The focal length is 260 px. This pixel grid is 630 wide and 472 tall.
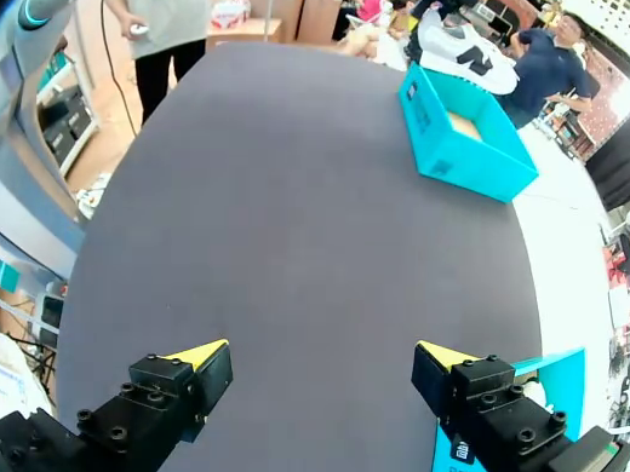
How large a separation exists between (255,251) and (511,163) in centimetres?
55.7

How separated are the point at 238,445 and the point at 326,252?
31.7 centimetres

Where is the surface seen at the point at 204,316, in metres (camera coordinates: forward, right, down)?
(0.318, -0.155, 0.109)

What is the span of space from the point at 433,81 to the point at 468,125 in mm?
194

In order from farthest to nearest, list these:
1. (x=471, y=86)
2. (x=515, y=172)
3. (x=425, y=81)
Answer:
(x=471, y=86), (x=425, y=81), (x=515, y=172)

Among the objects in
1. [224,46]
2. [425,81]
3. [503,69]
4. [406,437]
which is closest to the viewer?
[406,437]

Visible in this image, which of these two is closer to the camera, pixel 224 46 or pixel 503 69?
pixel 503 69

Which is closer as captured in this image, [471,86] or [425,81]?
[425,81]

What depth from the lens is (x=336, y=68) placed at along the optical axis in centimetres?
69.8

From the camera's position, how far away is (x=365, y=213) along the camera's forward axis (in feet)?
1.441

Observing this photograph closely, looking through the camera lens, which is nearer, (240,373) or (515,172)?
(240,373)

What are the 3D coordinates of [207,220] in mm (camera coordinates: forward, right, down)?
(384, -172, -26)

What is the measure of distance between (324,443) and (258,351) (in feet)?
0.526

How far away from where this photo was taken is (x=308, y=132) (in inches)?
20.25

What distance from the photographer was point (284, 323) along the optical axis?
333 mm

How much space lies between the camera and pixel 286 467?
0.235m

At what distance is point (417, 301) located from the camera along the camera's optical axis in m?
0.379

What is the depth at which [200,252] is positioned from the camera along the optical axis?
1.177 ft

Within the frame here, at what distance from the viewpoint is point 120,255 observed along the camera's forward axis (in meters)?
0.329

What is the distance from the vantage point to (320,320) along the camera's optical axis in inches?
13.52

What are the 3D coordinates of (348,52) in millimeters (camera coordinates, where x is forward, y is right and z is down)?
(1627, 246, -1459)

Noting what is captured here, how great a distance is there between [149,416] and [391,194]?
48.6cm

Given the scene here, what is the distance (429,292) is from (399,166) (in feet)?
0.899
